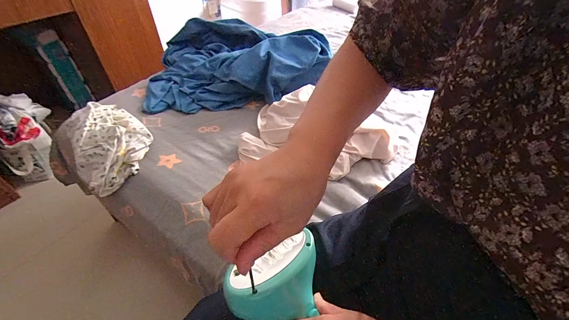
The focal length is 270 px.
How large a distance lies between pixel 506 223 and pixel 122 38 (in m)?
1.559

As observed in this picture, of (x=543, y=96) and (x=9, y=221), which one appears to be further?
(x=9, y=221)

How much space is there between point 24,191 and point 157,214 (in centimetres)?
103.6

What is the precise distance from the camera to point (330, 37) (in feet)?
3.682

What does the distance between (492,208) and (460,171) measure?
3.6 cm

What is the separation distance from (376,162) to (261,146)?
0.272 m

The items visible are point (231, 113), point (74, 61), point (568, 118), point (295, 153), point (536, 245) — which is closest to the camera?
point (568, 118)

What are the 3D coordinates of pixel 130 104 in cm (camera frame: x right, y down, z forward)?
(-45.1, -16.2, 78.2)

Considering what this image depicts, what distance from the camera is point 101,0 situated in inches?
42.12

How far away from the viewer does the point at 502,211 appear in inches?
7.07

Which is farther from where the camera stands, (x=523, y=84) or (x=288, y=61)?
(x=288, y=61)

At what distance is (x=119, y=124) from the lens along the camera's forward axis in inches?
25.20

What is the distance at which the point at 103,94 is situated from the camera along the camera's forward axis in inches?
57.95

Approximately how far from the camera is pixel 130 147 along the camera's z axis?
23.16 inches

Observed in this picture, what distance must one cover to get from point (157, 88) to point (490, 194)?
836 mm

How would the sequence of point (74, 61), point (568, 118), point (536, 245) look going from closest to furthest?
point (568, 118) → point (536, 245) → point (74, 61)

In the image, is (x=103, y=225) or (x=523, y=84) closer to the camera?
(x=523, y=84)

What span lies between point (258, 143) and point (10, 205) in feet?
3.936

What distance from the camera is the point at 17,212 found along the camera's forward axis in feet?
3.700

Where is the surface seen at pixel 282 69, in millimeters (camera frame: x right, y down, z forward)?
(-4, -243, 718)

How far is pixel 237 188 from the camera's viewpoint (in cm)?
20.7

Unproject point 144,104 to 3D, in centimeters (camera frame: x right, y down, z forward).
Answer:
(-39.0, -15.5, 74.7)

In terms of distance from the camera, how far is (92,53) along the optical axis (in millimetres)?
1269
